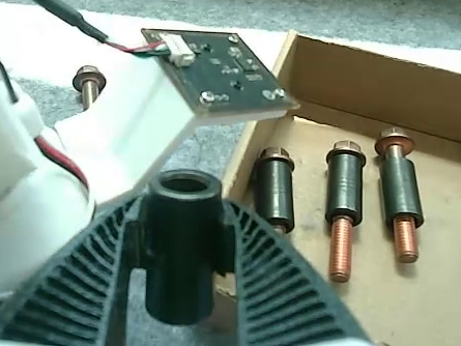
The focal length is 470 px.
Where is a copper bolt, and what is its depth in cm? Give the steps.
Position in the image: (342, 224)
Endpoints: (339, 282), (342, 216)
Apparent span = √((342 − 339)² + (282 − 216)²) = 66 px
Physical span ≈ 3.1 cm
Distance from the camera = focal length × physical span / apparent span = 470 × 3.1 / 66 = 22.1 cm
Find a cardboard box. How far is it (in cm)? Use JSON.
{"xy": [450, 309], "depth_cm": 21.0}
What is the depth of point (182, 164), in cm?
26.1
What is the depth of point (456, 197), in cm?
24.9
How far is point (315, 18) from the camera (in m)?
0.356
